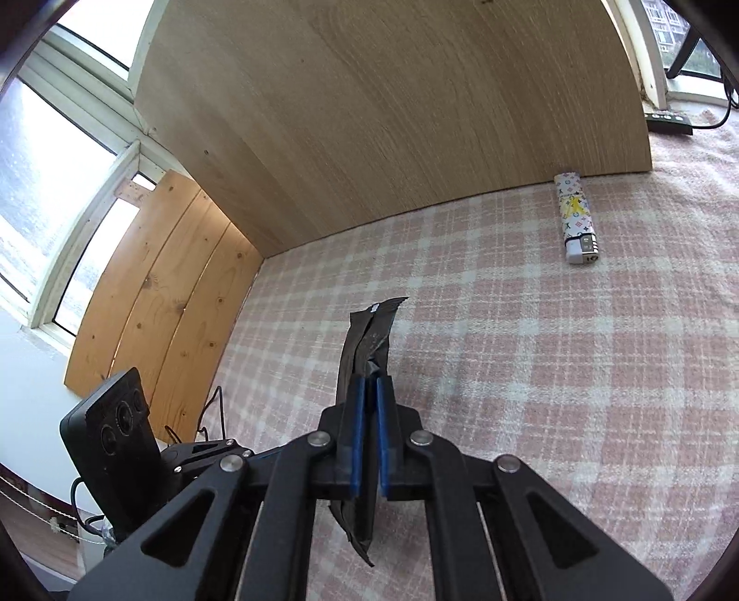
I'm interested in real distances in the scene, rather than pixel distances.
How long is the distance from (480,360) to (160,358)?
0.45 m

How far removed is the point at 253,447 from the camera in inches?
10.27

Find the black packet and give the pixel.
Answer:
(365, 342)

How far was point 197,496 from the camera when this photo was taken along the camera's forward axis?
52mm

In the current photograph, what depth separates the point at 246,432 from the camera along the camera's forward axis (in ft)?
0.92

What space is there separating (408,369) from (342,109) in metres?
0.22

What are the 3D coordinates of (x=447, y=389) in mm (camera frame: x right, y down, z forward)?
(47, 50, 167)

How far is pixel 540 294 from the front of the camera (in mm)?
154

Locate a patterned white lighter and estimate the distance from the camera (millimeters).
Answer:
(575, 217), 145 millimeters

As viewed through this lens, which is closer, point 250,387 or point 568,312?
point 568,312

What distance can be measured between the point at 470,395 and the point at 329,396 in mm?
121

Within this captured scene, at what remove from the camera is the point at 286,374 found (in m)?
0.28

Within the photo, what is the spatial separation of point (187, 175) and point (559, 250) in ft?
1.95

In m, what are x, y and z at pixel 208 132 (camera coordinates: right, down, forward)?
(-0.215, -0.232, 0.276)

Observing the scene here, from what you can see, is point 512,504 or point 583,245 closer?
point 512,504

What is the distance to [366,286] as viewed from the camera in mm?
264

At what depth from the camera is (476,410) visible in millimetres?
148

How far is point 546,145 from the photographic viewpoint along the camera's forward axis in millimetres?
157
